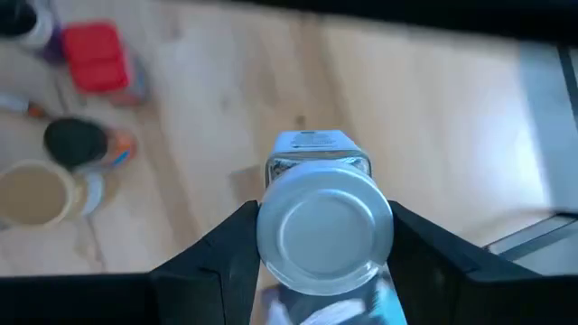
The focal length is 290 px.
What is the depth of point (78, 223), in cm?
35.1
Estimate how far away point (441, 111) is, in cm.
45.1
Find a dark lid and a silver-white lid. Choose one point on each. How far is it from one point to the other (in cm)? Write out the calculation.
Dark lid: pixel (75, 138), depth ≈ 25.7 cm
Silver-white lid: pixel (326, 219), depth ≈ 9.0 cm
Gap across the image ≈ 20.8 cm
Depth gap = 25.7 − 9.0 = 16.7 cm
Straight-line distance = √(gap across the image² + depth gap²) = √(20.8² + 16.7²) = 26.7 cm
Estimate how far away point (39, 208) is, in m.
0.247
